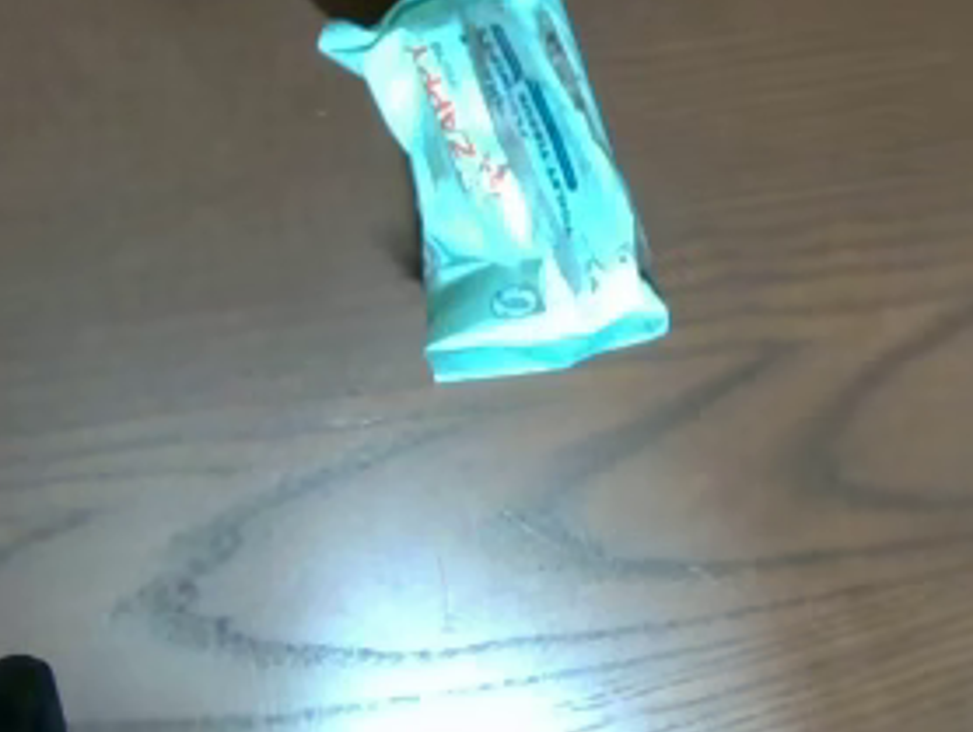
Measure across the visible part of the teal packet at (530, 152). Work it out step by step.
Physical span ≈ 5.5 cm
Opposite edges: (417, 191), (602, 128)
Apparent span = √((602 − 417)² + (191 − 128)²) = 195 px
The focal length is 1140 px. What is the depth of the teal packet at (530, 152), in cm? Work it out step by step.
Distance = focal length × physical span / apparent span = 1140 × 5.5 / 195 = 32.2 cm
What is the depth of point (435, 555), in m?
0.356
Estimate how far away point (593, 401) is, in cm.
36.3
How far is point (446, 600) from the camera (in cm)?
35.8
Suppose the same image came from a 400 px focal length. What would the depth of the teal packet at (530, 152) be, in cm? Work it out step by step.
Distance = focal length × physical span / apparent span = 400 × 5.5 / 195 = 11.3 cm
